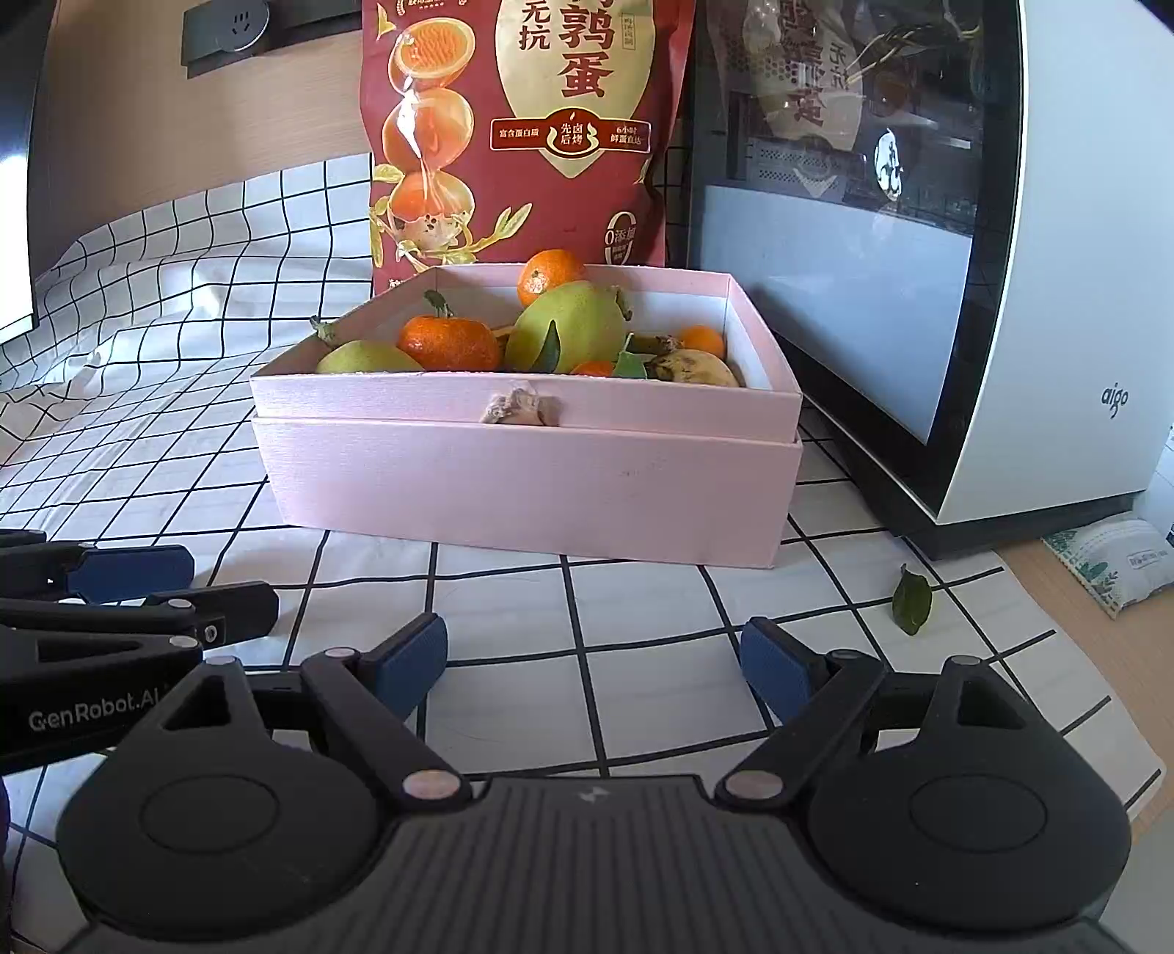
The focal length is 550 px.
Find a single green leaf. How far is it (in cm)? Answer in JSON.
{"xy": [911, 601], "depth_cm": 17.8}
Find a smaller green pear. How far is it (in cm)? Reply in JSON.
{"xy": [367, 358], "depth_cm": 19.5}
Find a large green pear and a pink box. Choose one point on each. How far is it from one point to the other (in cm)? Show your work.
Large green pear: pixel (568, 330), depth ≈ 25.5 cm
Pink box: pixel (527, 478), depth ≈ 18.2 cm
Offset in the image plane ≈ 7.4 cm
Depth offset = 25.5 − 18.2 = 7.3 cm
Distance = √(offset in the image plane² + depth offset²) = √(7.4² + 7.3²) = 10.4 cm
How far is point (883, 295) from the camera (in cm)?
19.5
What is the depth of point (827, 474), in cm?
25.0
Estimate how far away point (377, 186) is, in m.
0.37
